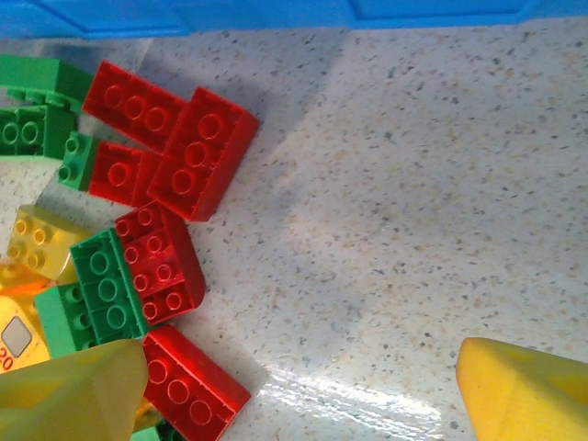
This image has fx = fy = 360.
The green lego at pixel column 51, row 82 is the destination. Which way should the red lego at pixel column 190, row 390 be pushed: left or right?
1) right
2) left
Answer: 2
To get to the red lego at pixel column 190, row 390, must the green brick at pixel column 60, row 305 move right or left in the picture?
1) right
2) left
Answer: 1
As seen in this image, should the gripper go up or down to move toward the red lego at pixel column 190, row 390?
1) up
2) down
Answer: 2
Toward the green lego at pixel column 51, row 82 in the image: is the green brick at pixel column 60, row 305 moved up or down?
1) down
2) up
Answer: 2
